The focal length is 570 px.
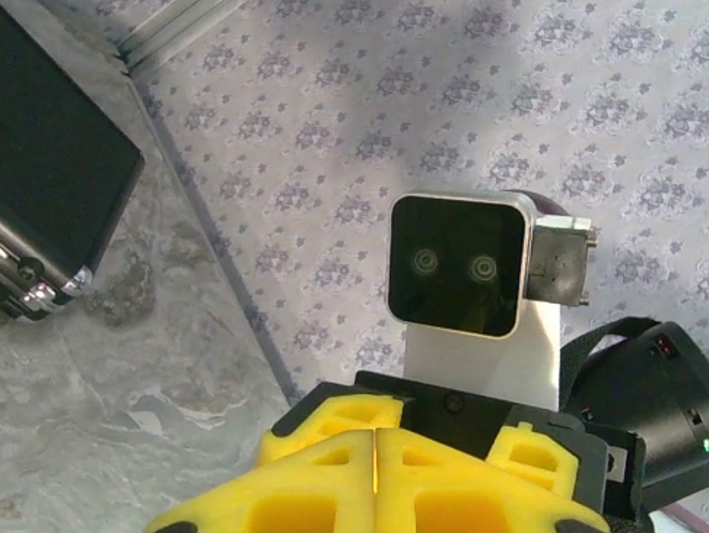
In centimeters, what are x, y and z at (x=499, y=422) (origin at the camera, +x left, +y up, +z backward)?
(-4.2, -4.5, -16.6)

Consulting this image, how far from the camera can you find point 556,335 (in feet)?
0.57

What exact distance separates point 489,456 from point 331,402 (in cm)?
4.4

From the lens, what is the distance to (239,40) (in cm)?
79.3

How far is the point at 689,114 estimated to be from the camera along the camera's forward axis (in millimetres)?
634

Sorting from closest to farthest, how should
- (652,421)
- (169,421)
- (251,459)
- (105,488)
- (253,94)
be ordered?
(652,421) → (105,488) → (169,421) → (251,459) → (253,94)

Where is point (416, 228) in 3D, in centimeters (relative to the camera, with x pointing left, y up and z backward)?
(-1.9, 1.2, -17.6)

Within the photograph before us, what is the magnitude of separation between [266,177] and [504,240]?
2.117 feet

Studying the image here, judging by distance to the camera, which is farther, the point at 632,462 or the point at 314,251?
the point at 314,251

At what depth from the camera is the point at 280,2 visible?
0.78 m

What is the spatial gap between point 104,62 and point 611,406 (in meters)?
0.70

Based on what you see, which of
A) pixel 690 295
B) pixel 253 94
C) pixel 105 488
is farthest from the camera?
pixel 253 94

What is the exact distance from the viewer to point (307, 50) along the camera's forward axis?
2.506 feet

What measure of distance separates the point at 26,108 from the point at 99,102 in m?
0.25

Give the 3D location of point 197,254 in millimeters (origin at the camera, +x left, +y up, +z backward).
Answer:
(183, 14, -670)

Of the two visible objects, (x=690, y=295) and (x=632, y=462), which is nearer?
(x=632, y=462)

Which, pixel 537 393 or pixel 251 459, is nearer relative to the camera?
pixel 537 393

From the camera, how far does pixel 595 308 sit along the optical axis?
660mm

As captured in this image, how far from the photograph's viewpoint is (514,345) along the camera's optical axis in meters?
0.18

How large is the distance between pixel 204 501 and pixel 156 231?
0.58 m

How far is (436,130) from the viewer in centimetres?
71.3

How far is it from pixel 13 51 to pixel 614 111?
1.998 feet

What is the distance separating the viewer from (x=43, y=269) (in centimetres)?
36.5
